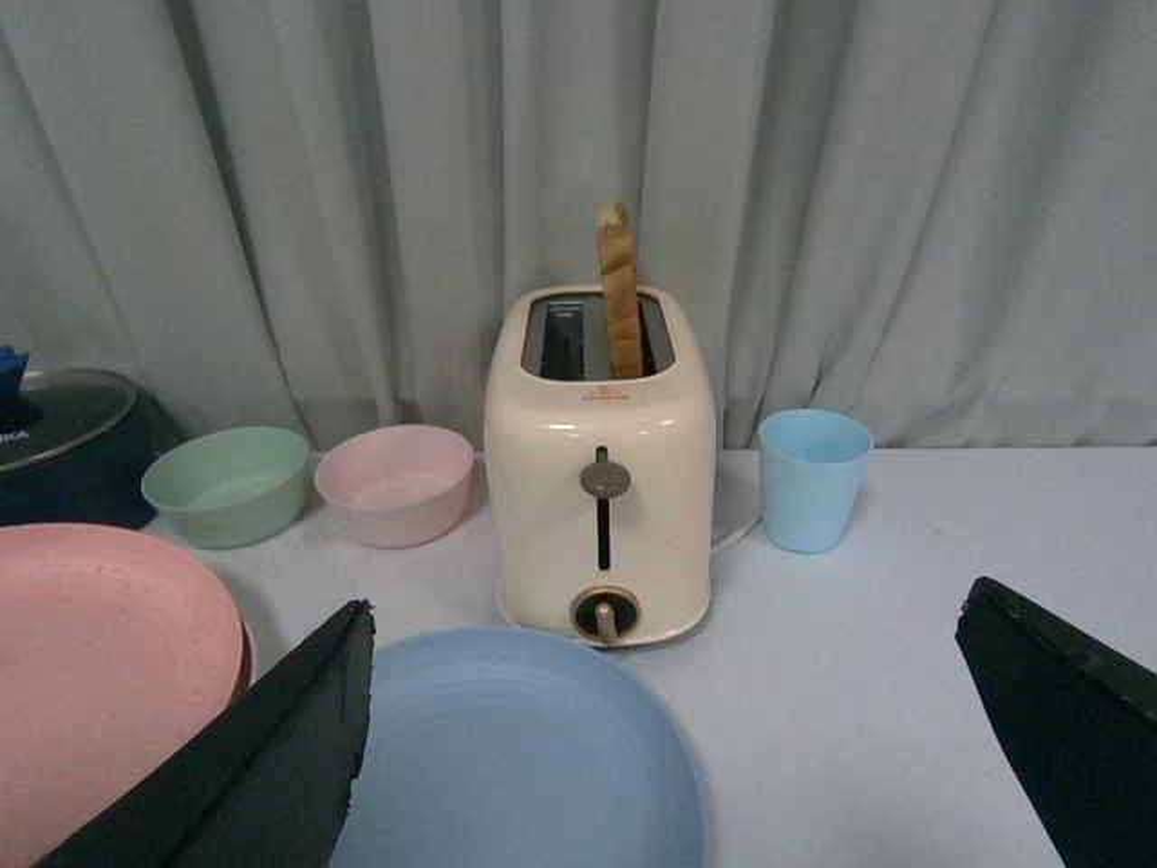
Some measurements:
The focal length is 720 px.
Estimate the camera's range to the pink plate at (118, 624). ~18.0in
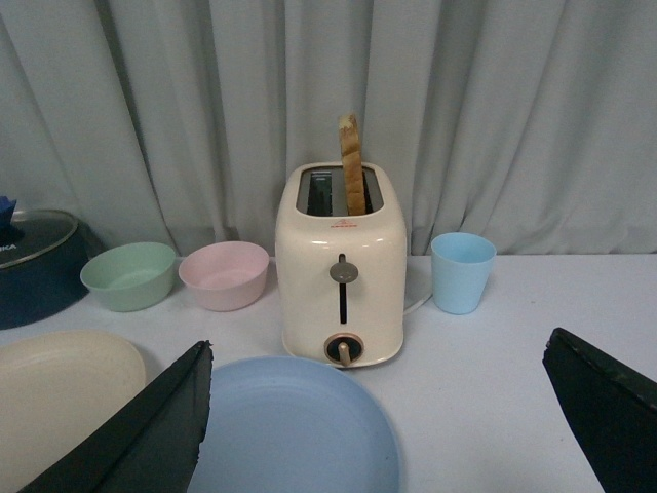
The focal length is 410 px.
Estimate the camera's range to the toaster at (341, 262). ~14.1in
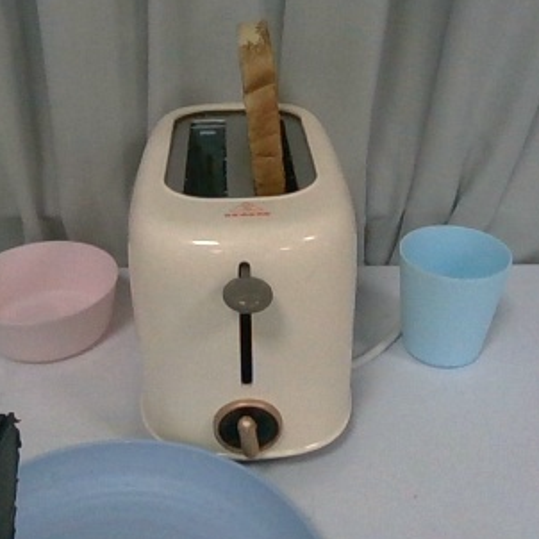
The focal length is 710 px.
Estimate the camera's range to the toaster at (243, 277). ~14.2in
